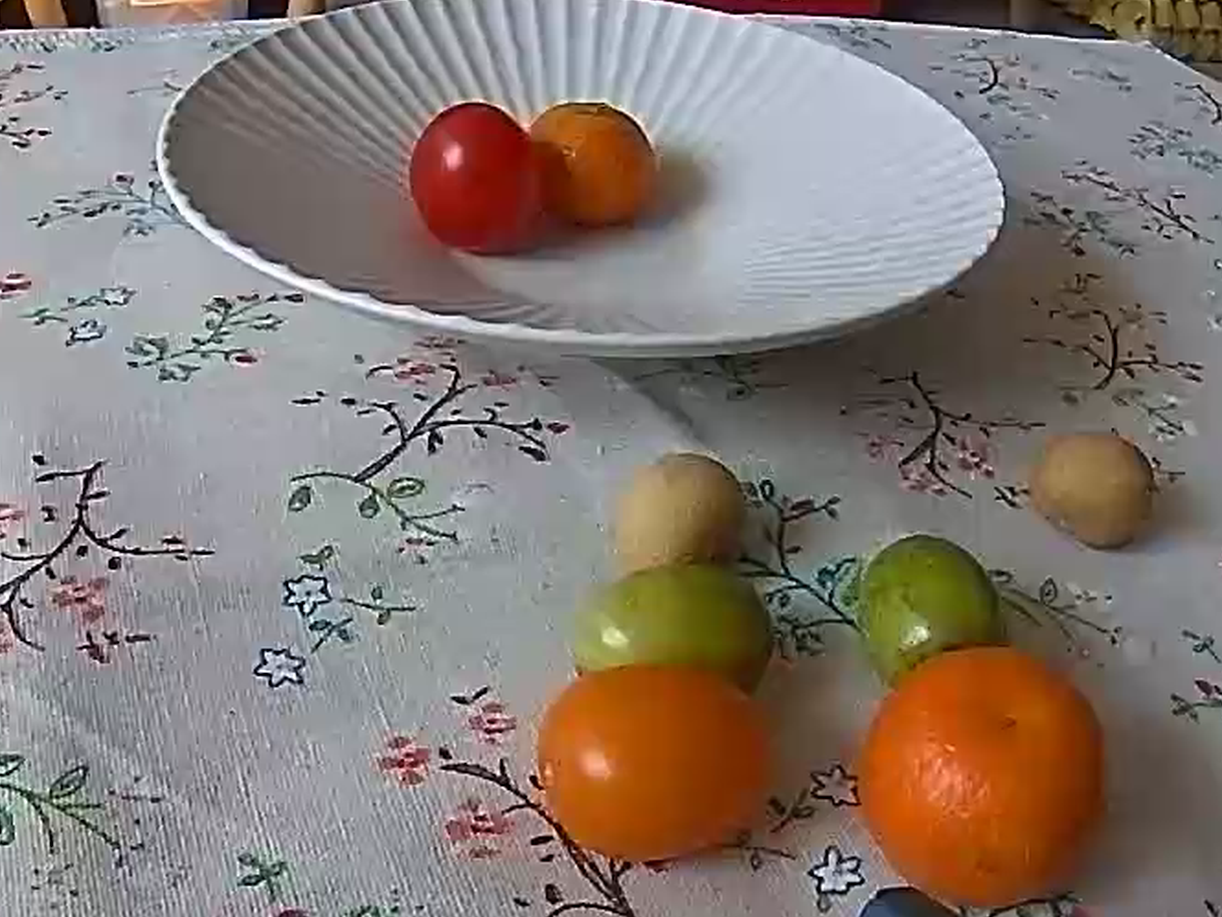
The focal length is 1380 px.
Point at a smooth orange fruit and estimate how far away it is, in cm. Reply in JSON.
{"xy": [656, 758], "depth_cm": 20.2}
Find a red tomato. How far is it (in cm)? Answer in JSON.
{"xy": [473, 177], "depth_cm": 32.4}
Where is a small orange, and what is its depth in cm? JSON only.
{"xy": [984, 748], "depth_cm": 18.9}
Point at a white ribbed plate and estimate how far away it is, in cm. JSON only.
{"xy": [820, 201], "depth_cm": 34.0}
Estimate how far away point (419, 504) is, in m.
0.274
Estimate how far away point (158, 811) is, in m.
0.217
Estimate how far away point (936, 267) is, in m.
0.278
